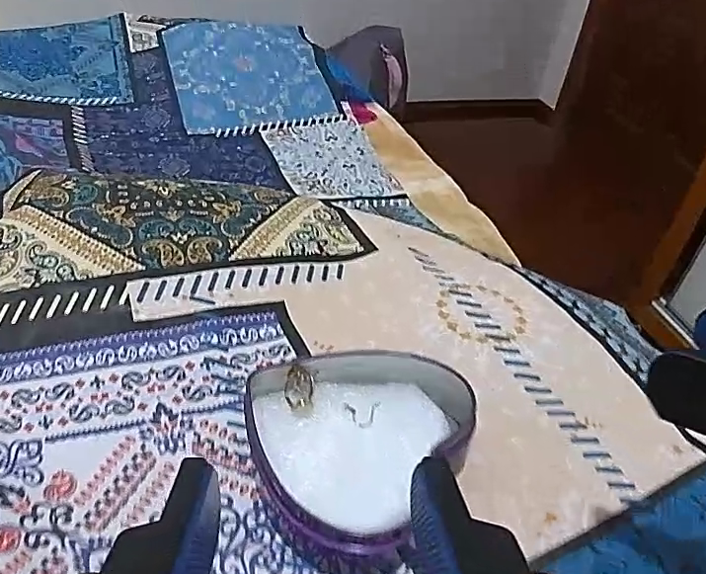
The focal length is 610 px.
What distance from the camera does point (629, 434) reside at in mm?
279

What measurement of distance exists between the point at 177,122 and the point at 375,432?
513 mm

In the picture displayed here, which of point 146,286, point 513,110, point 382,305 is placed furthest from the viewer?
point 513,110

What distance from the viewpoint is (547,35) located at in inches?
79.58

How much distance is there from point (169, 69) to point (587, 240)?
53.61 inches

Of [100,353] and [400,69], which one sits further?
[400,69]

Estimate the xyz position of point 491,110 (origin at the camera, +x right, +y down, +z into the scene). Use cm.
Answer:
(51.0, -65.0, 213.2)

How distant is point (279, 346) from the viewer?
1.047ft

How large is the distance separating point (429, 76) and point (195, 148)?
4.718 ft

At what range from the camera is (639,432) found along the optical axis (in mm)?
281

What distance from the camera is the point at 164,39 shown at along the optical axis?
71.7cm

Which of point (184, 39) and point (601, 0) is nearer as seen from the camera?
point (184, 39)

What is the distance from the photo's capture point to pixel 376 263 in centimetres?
37.9

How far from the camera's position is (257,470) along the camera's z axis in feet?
0.769

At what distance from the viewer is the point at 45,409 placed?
0.258m

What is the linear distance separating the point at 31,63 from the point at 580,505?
0.744 m

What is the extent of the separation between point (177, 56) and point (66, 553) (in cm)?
64.3

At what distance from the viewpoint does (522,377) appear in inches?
12.16

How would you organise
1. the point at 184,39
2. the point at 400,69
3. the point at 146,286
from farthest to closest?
the point at 400,69 → the point at 184,39 → the point at 146,286

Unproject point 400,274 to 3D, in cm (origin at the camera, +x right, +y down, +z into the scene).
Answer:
(2.9, -0.8, 37.0)

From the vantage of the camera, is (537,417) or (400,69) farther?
(400,69)

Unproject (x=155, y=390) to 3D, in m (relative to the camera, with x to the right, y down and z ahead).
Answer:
(-0.096, 0.050, 0.281)

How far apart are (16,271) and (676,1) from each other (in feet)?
6.439
